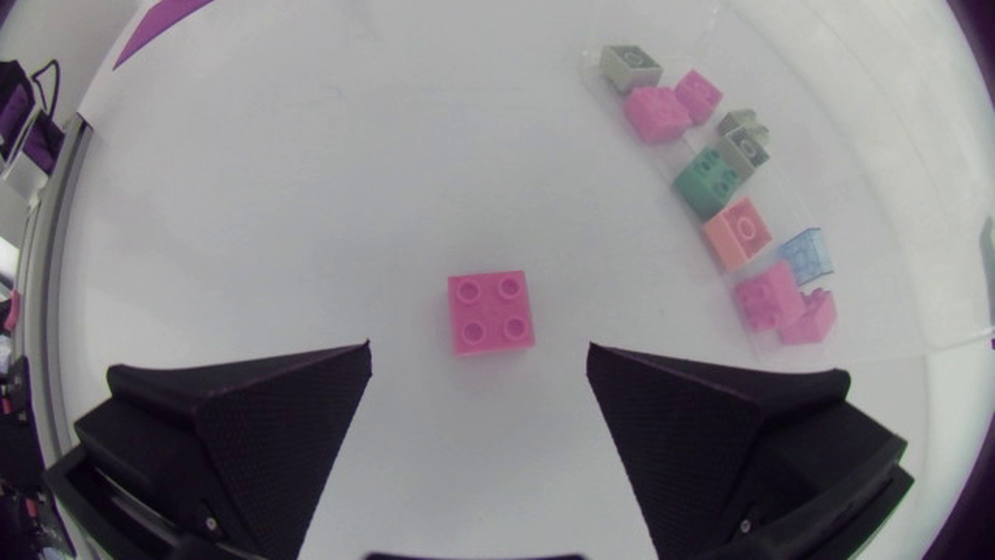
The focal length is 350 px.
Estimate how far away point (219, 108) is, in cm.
19.2
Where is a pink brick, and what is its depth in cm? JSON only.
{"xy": [490, 311], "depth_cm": 13.7}
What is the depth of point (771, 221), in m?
0.190
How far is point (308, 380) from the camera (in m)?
0.068
